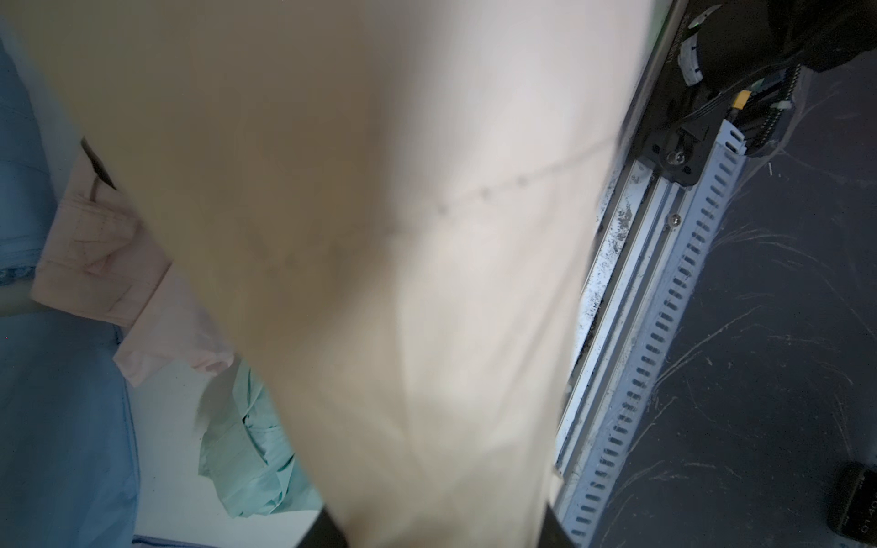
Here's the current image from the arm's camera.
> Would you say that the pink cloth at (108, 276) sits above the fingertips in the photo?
yes
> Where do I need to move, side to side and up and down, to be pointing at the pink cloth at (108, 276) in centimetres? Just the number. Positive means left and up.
+17.1, +1.5
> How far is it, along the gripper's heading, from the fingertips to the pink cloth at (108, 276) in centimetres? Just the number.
7.9
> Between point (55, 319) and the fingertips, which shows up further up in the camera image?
point (55, 319)
